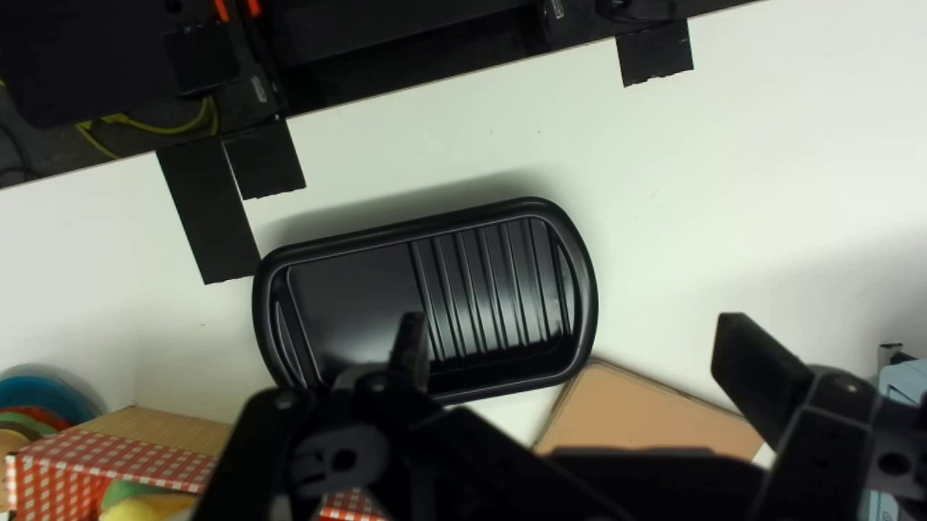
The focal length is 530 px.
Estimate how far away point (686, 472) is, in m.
0.091
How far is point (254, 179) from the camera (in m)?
0.393
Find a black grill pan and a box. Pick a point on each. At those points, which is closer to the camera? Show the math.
Black grill pan: pixel (348, 305), depth ≈ 42.1 cm
Box: pixel (124, 460), depth ≈ 36.3 cm
Compare the depths: 36.3 < 42.1
Closer: box
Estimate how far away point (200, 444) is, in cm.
41.1
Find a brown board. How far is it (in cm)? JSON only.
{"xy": [645, 413], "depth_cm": 44.2}
